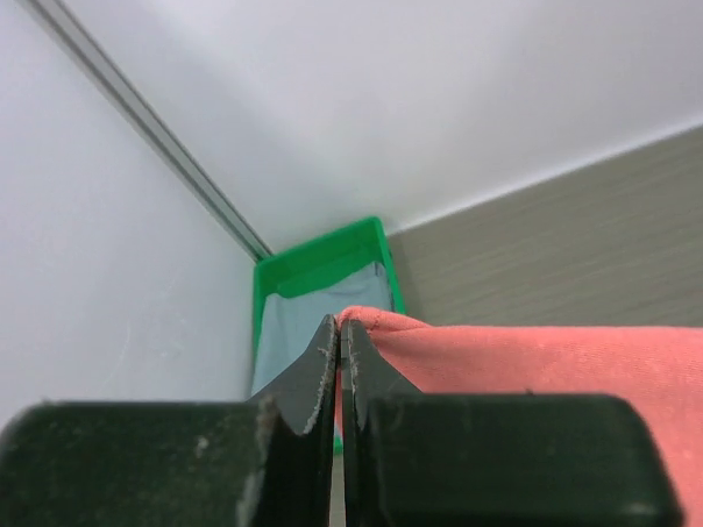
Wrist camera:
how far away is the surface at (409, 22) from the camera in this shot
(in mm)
~578 millimetres

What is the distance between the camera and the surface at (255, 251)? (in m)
~0.826 metres

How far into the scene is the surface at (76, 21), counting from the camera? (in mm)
~538 millimetres

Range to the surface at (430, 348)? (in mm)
~157 millimetres

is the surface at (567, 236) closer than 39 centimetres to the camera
Nope

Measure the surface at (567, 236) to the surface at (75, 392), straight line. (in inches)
~26.0 inches

